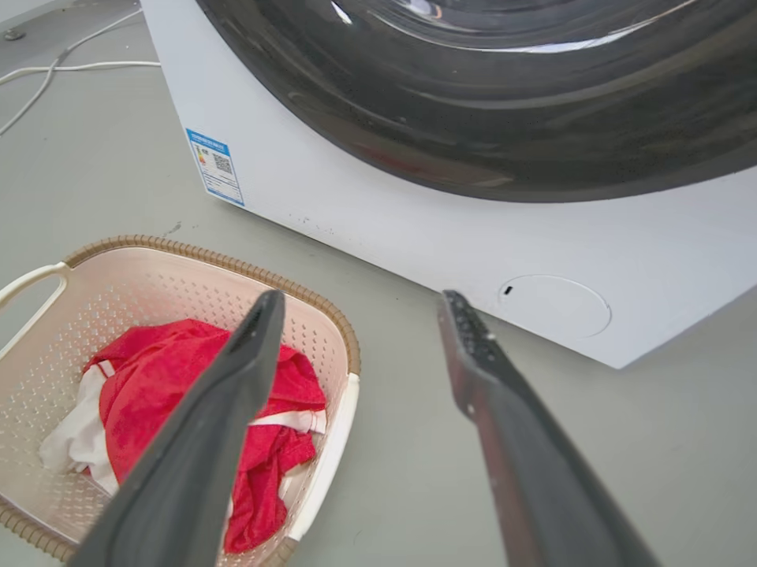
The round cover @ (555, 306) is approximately 12.0 cm in width.
